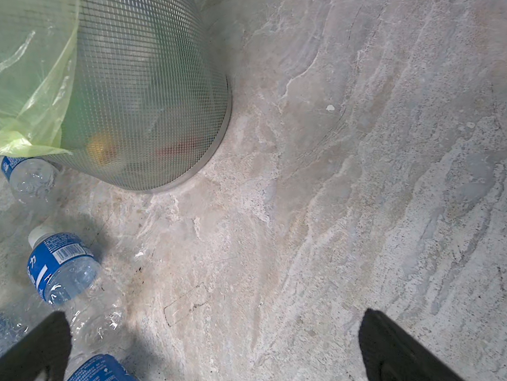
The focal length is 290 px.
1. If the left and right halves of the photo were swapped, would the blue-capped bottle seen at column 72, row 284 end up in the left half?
no
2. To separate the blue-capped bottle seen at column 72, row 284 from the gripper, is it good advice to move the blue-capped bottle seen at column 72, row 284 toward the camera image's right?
no
